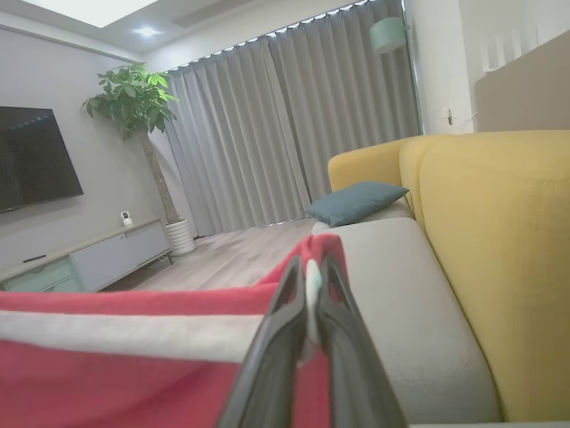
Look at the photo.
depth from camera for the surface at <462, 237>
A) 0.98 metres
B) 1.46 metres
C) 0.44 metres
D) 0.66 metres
D
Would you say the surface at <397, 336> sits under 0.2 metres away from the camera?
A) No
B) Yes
A
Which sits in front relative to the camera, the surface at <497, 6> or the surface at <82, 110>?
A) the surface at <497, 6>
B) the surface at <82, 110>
A
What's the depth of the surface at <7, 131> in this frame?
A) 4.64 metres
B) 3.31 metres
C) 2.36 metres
C
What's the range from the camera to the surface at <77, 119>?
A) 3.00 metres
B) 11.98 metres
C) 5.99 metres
A
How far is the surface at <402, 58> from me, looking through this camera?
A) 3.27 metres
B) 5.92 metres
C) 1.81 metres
A
